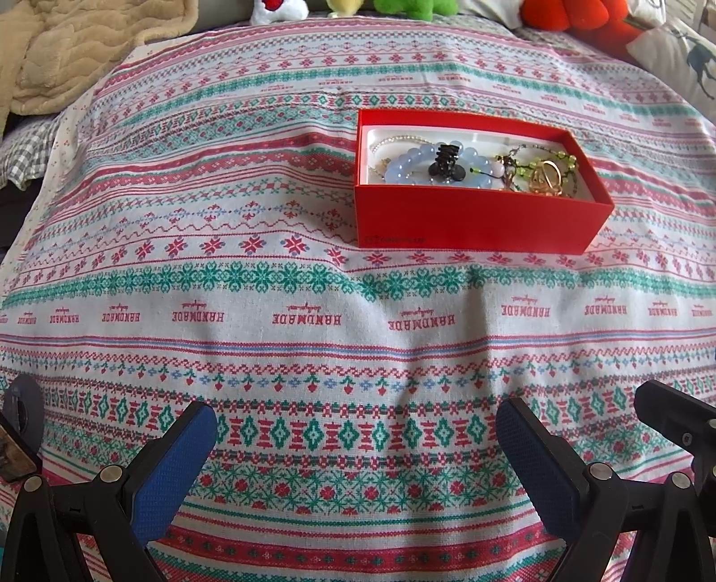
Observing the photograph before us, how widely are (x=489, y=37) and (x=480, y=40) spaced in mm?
28

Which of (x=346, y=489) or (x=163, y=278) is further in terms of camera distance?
(x=163, y=278)

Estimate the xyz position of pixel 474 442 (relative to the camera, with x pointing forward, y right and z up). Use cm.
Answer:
(15.9, 6.3, -7.6)

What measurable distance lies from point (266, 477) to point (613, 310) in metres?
0.253

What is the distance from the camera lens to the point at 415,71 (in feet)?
1.101

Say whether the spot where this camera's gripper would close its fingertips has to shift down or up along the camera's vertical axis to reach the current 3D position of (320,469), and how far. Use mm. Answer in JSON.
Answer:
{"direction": "down", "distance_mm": 51}

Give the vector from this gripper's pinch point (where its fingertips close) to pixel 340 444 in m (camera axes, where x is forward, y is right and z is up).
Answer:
(0.030, -0.009, -0.040)

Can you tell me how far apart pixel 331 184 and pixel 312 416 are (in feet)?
0.597

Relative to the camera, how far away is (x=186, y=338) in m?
0.192

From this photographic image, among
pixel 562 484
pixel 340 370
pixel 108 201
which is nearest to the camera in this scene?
pixel 562 484

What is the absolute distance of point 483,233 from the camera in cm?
21.0

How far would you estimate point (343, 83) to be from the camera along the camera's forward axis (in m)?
0.338

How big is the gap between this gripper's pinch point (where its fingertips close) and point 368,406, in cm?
4.9

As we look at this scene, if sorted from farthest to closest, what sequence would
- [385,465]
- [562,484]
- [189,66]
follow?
[189,66] > [385,465] > [562,484]

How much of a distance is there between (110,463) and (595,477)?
0.247 metres

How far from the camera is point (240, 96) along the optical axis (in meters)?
0.335

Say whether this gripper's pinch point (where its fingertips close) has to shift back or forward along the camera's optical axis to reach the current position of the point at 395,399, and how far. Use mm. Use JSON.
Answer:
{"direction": "forward", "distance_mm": 49}

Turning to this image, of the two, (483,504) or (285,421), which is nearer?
(483,504)

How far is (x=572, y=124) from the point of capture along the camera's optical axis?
31.0 centimetres

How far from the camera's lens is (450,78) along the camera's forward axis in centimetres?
32.5

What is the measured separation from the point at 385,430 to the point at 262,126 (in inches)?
11.42

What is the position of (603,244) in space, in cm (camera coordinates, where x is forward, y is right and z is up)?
(22.4, 21.2, 4.9)

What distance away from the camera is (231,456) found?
157 millimetres

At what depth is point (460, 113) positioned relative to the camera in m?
0.221

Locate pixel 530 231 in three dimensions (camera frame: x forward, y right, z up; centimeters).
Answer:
(20.4, 12.0, 4.8)

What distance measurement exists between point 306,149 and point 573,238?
0.234m

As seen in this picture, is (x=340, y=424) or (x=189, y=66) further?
(x=189, y=66)
